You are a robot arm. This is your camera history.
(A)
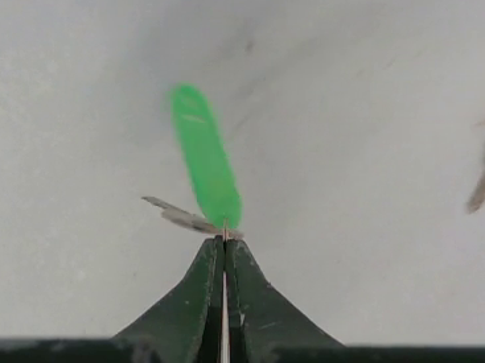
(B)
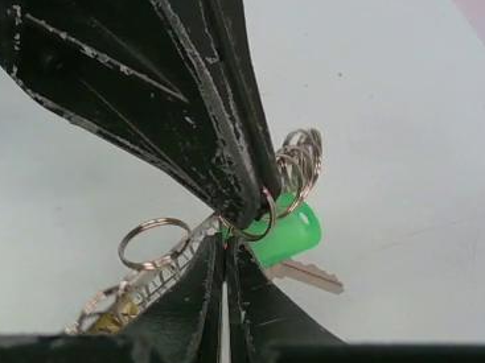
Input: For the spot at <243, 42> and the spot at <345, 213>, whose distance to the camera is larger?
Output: The spot at <345, 213>
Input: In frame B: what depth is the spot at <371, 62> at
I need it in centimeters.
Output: 63.9 cm
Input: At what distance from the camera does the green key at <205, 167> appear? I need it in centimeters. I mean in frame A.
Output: 25.1 cm
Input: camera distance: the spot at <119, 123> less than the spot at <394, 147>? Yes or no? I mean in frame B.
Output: Yes
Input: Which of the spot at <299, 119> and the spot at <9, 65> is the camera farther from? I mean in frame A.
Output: The spot at <299, 119>
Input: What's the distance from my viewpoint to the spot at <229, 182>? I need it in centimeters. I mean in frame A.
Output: 25.6 cm
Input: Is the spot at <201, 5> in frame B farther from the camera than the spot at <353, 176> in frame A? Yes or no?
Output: No
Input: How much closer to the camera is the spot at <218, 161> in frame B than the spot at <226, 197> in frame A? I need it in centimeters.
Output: 11.9 cm
